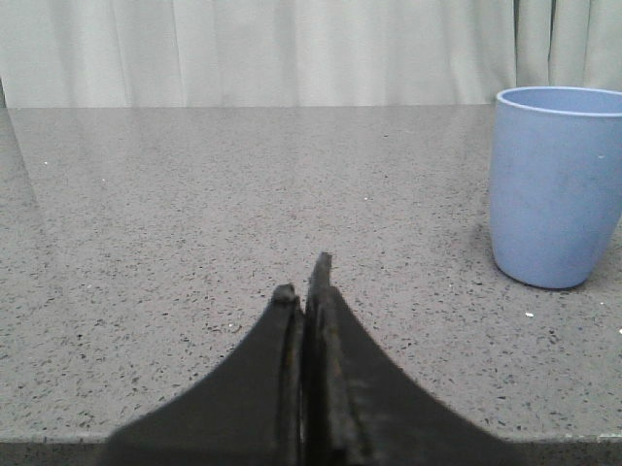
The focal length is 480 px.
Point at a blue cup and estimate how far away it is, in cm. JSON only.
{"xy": [556, 165], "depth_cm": 24.3}
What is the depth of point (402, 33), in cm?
72.4
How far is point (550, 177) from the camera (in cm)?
24.8
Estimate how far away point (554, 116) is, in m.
0.233
